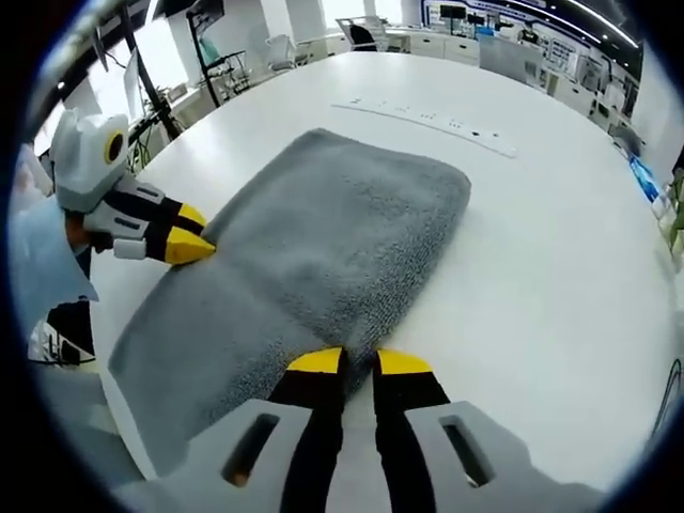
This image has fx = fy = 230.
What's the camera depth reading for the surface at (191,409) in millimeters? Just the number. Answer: 95
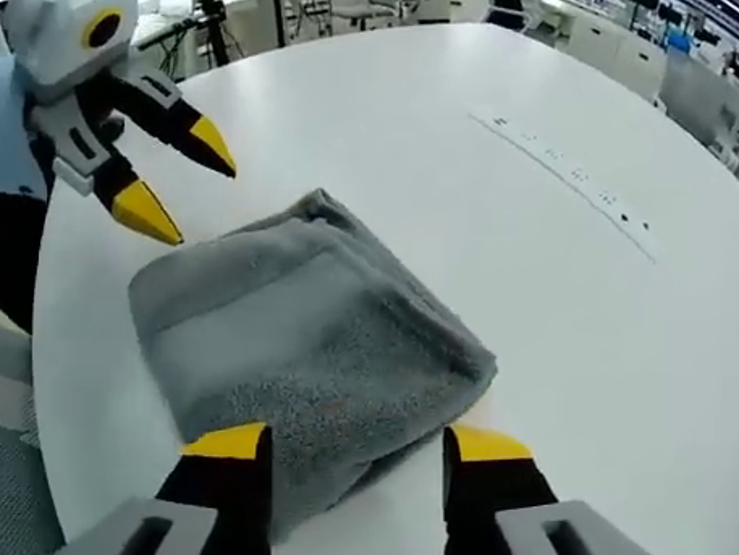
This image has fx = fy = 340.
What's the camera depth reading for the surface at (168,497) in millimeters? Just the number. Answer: 58
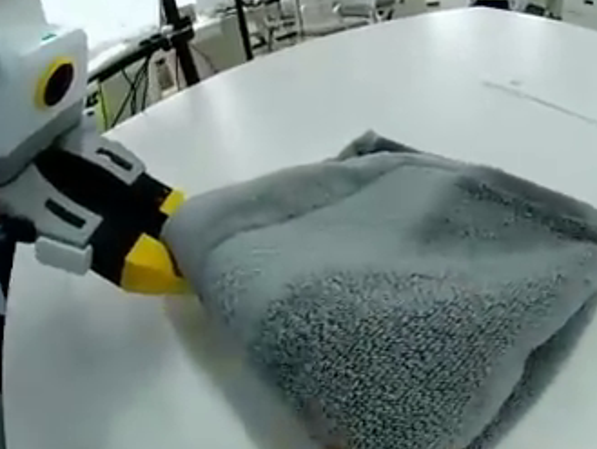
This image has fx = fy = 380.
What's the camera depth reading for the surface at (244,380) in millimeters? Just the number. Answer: 173
